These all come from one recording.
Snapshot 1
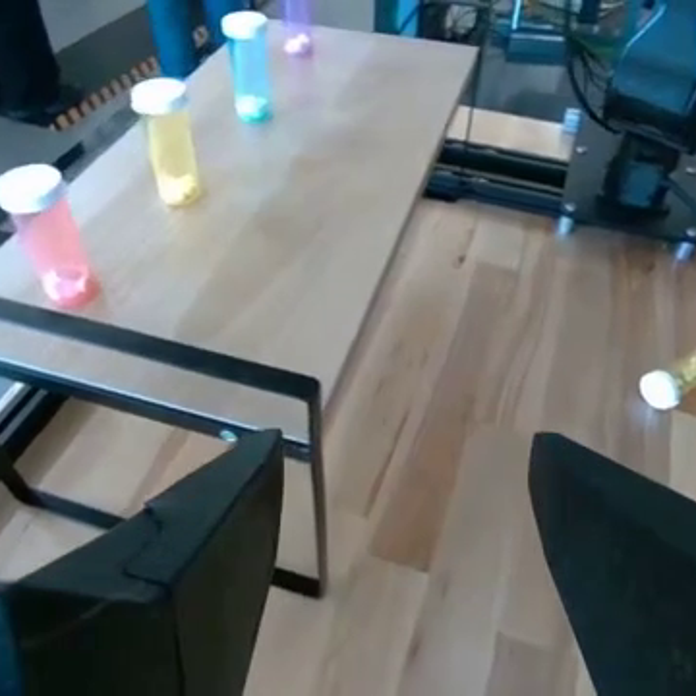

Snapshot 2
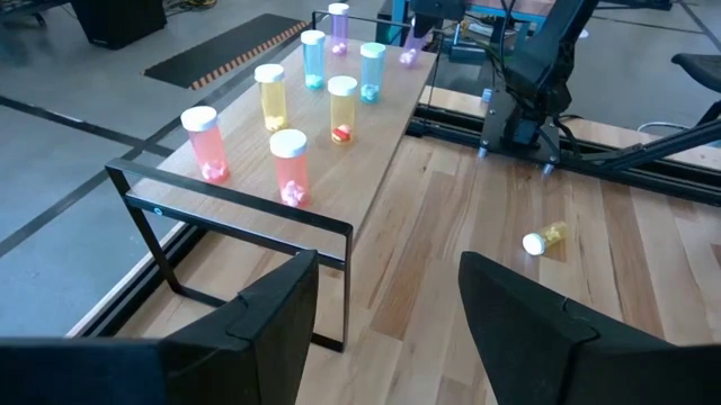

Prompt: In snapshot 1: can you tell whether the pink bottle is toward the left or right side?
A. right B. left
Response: B.

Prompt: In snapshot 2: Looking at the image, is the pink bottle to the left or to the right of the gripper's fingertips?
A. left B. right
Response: A.

